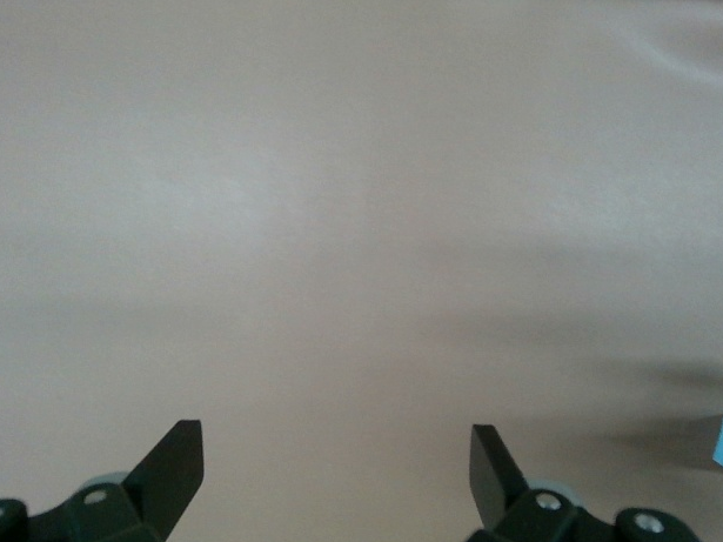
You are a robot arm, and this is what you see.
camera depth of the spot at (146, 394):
57 cm
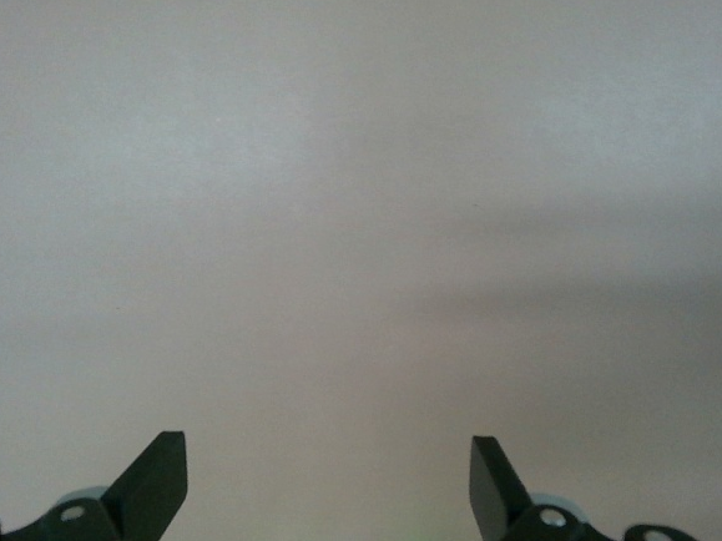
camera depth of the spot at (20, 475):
66 cm
